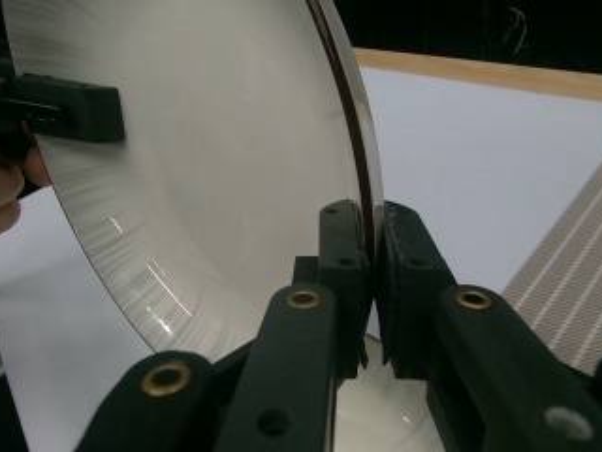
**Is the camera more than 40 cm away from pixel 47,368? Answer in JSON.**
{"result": false}

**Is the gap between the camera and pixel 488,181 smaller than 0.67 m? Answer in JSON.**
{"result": true}

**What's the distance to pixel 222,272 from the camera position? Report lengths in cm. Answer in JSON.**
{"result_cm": 17.9}

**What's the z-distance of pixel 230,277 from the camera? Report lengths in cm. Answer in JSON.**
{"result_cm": 17.7}

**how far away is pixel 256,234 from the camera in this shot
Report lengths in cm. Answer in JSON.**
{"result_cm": 16.2}

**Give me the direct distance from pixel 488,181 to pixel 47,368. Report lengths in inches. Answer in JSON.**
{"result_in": 13.5}

